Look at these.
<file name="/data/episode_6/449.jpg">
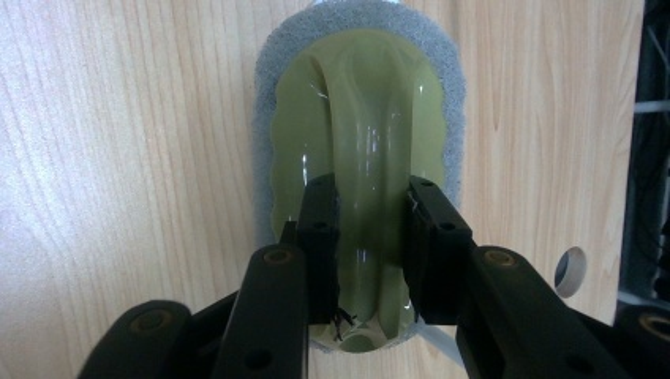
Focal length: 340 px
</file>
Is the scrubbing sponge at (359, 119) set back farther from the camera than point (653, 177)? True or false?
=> false
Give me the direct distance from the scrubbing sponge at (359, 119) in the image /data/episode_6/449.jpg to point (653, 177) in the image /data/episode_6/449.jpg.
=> 227.7 centimetres
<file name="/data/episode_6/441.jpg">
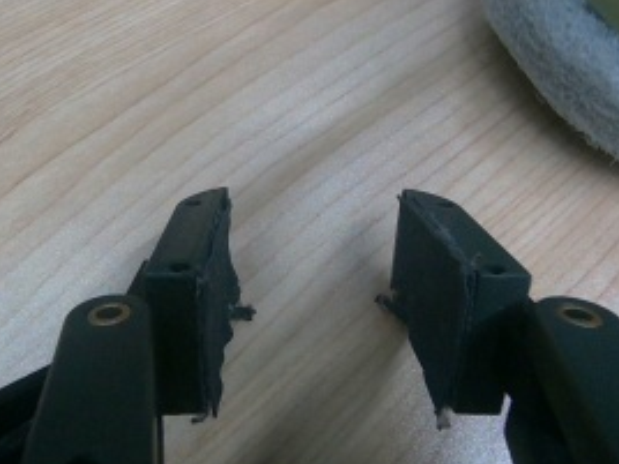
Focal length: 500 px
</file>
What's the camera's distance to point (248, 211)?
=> 11.7 centimetres
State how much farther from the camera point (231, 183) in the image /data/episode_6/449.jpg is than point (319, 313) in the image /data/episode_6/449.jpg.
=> 9.7 centimetres
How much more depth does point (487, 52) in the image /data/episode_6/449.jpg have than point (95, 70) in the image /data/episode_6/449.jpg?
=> 9.7 centimetres
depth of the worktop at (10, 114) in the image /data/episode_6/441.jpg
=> 12.3 centimetres
